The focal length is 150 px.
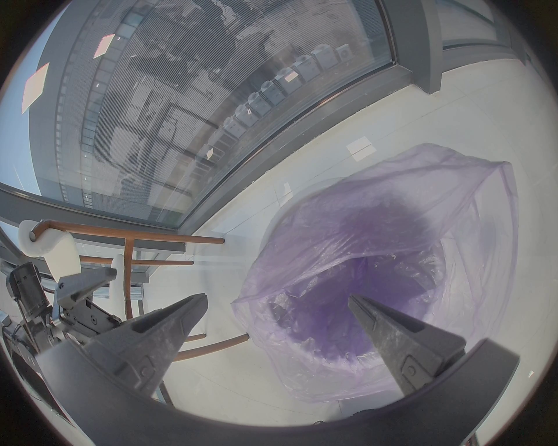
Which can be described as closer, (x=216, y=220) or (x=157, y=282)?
(x=216, y=220)

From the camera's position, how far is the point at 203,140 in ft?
1.513

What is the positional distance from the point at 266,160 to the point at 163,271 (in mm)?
1271

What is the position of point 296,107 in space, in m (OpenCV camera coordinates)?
(0.063, -0.397, 0.428)

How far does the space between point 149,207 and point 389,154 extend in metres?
1.023

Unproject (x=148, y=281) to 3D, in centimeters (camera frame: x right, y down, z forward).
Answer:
(-158.4, 69.3, 138.8)

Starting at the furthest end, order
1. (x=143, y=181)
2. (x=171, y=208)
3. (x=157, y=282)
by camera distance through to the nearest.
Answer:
(x=157, y=282) → (x=171, y=208) → (x=143, y=181)

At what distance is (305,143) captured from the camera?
465 mm

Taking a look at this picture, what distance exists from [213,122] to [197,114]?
6.0 centimetres

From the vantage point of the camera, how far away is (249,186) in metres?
0.587

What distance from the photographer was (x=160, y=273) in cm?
111.8

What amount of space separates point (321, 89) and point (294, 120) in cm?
14.4

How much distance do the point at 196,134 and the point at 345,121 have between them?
0.496m

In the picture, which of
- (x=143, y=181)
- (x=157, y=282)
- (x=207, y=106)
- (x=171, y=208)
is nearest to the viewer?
(x=207, y=106)

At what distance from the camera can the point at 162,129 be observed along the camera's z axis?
0.355m

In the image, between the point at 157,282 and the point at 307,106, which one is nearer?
the point at 307,106

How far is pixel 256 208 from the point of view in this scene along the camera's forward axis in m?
0.545

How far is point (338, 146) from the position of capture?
0.398 m

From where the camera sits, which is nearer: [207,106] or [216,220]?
[207,106]

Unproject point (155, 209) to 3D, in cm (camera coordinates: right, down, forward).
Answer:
(-66.3, -7.7, 66.6)

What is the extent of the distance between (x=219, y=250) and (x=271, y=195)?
0.341 m

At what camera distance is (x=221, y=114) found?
395 mm

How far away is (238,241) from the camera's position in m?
0.576
